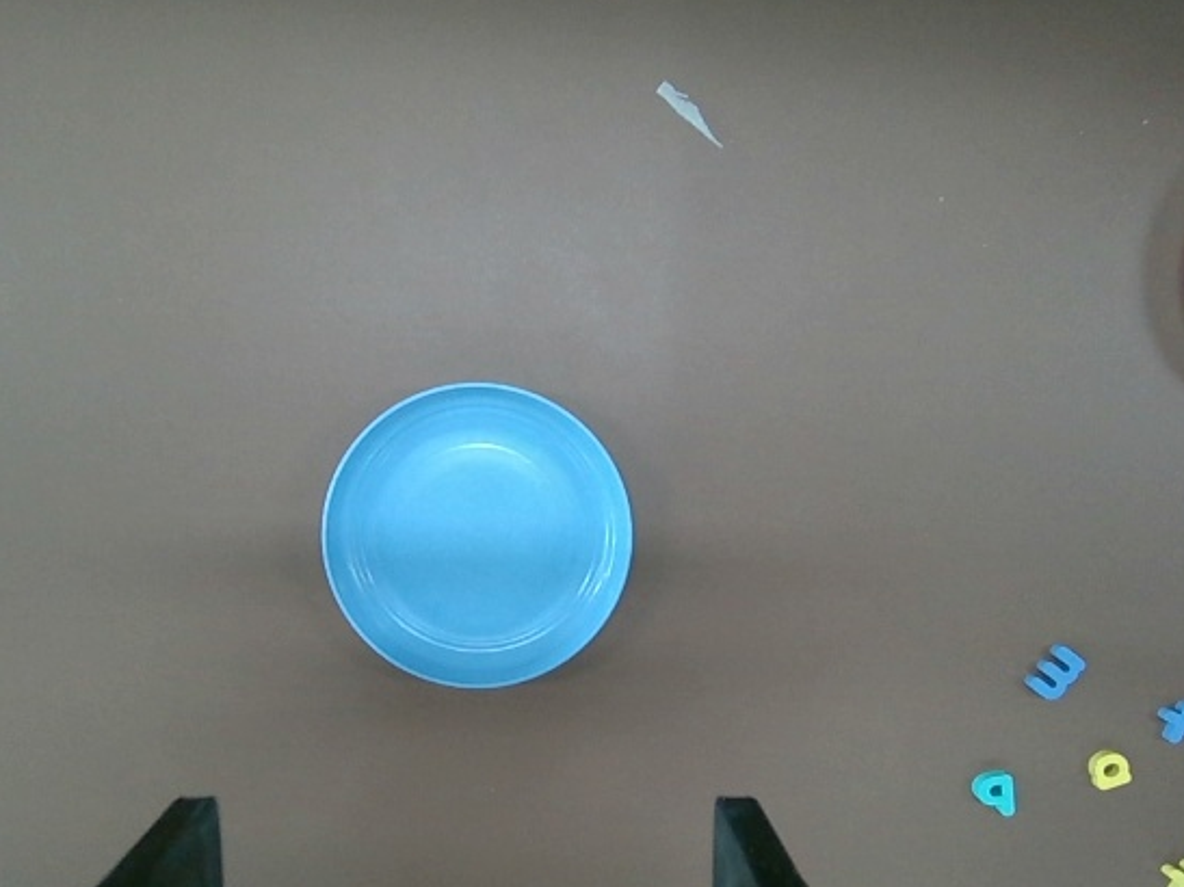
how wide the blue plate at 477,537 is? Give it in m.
0.197m
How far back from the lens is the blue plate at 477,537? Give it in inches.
21.6in
